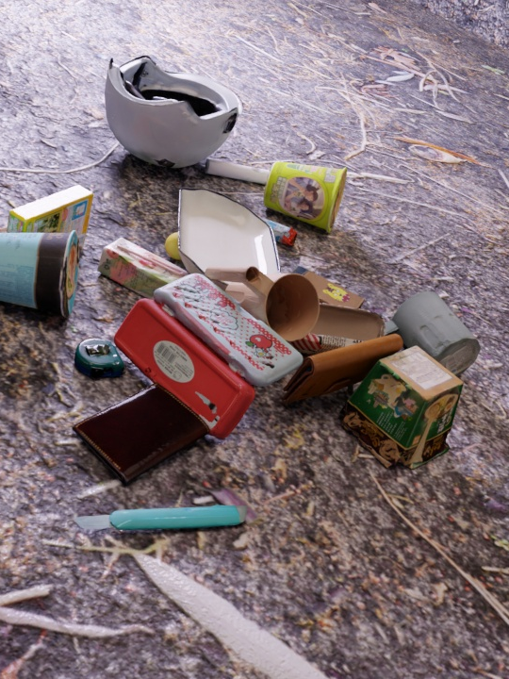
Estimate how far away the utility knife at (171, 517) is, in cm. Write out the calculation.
Opposite edges: (77, 524), (246, 514)
True size parallel to the image plane ≈ 17.0 cm
Size in pixels = sqrt((246 - 77)^2 + (524 - 514)^2) = 169 px
Focal length ≈ 860 px
Distance from the camera = focal length * true size / size in pixels = 860 * 17.0 / 169 = 86.5 cm
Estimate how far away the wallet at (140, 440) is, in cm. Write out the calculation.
Opposite edges: (99, 458), (185, 406)
True size parallel to the image plane ≈ 11.1 cm
Size in pixels = sqrt((185 - 99)^2 + (458 - 406)^2) = 100 px
Distance from the camera = focal length * true size / size in pixels = 860 * 11.1 / 100 = 95.5 cm
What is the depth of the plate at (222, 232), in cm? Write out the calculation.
Opposite edges: (178, 240), (274, 240)
True size parallel to the image plane ≈ 14.0 cm
Size in pixels = 274 - 178 = 96 px
Distance from the camera = focal length * true size / size in pixels = 860 * 14.0 / 96 = 125.4 cm
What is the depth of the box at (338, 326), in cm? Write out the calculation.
Opposite edges: (291, 343), (385, 320)
True size parallel to the image plane ≈ 12.9 cm
Size in pixels = sqrt((385 - 291)^2 + (343 - 320)^2) = 97 px
Distance from the camera = focal length * true size / size in pixels = 860 * 12.9 / 97 = 114.4 cm
